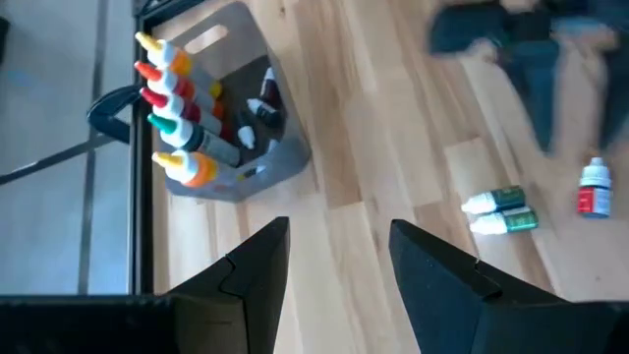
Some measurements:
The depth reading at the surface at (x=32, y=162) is 198 centimetres.
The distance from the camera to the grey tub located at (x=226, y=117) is 41 centimetres.
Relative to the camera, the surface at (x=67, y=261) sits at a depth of 164 centimetres.
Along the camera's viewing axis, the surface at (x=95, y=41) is 212 centimetres out.
